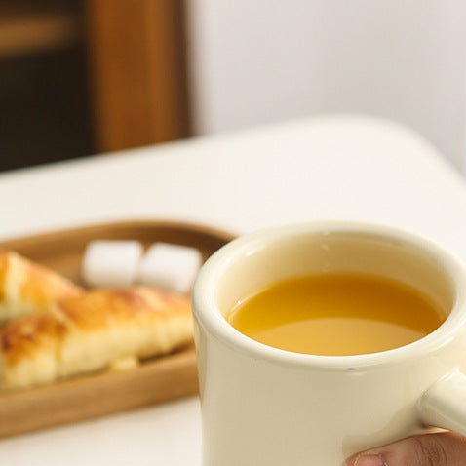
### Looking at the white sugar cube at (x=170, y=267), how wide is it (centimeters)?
1.8 centimeters

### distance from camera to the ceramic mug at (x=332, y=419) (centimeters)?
41.5 centimeters

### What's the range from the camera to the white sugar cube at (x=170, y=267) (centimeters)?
59.0 centimeters

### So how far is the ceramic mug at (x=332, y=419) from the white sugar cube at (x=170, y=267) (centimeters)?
19.6 centimeters

